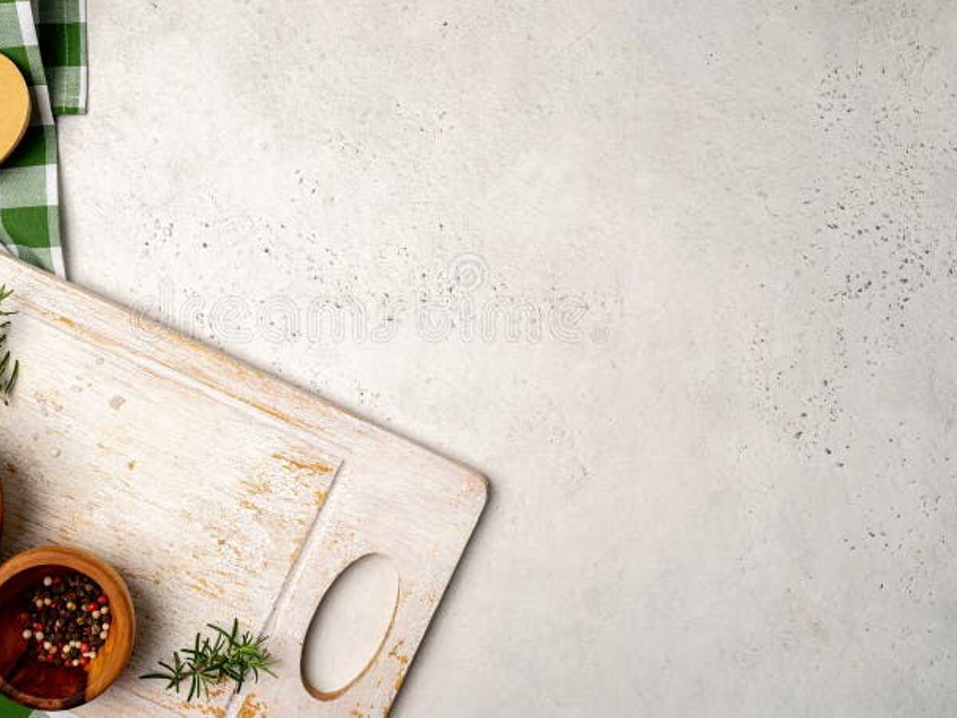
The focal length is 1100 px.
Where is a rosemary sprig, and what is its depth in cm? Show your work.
Location: (217, 661)
Opposite edges: (142, 679), (267, 649)
Size in the image = √((267 − 142)² + (679 − 649)²) = 129 px
Actual size ≈ 7.2 cm
Depth = focal length × actual size / size in the image = 1100 × 7.2 / 129 = 61.4 cm
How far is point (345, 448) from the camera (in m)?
0.66
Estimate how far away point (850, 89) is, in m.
0.70
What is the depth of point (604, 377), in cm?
69.3
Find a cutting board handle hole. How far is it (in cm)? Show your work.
Location: (349, 627)
Opposite edges: (315, 696), (386, 556)
Size in the image = √((386 − 315)² + (696 − 556)²) = 157 px
Actual size ≈ 9.5 cm
Depth = focal length × actual size / size in the image = 1100 × 9.5 / 157 = 66.6 cm
